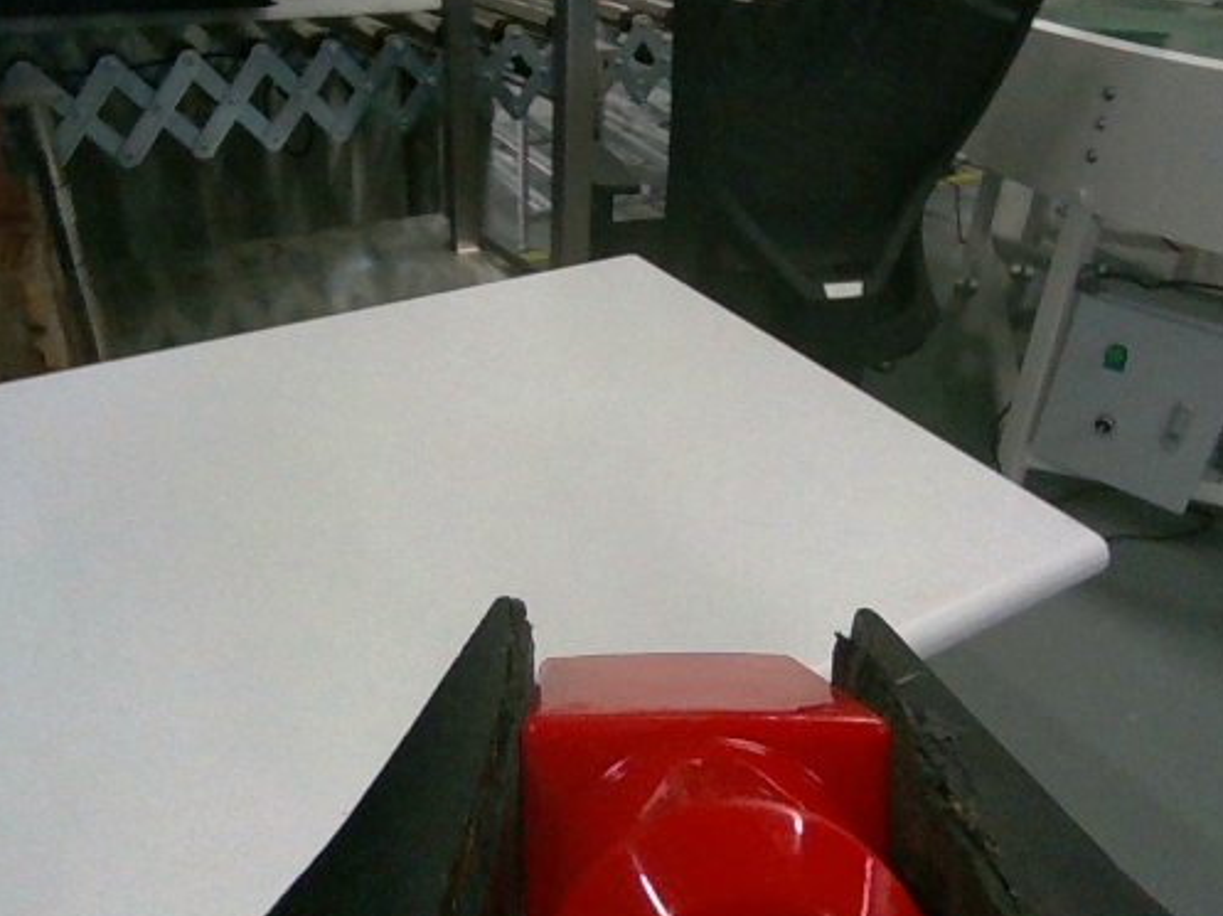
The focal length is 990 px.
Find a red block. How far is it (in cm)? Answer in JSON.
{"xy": [714, 799], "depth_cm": 7.2}
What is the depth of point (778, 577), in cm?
52.2
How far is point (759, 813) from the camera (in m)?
0.070
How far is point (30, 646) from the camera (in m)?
0.466
